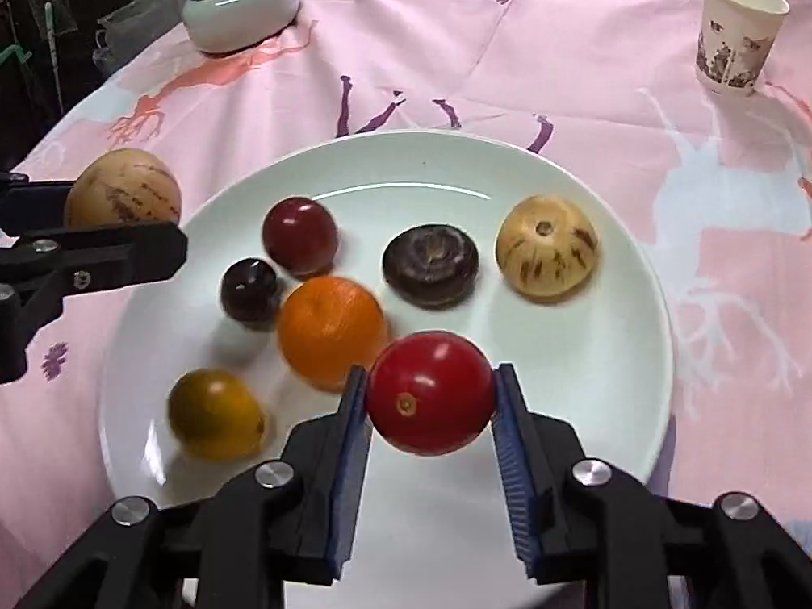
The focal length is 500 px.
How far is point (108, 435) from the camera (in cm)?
17.4
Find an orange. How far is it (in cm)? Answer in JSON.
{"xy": [330, 319], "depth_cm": 19.0}
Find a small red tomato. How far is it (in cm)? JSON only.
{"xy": [429, 399], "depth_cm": 10.4}
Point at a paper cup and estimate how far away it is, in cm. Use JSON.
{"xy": [743, 17], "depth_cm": 26.7}
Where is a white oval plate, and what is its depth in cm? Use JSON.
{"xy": [433, 570], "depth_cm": 15.3}
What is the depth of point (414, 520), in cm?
16.9
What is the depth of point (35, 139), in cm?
142.7
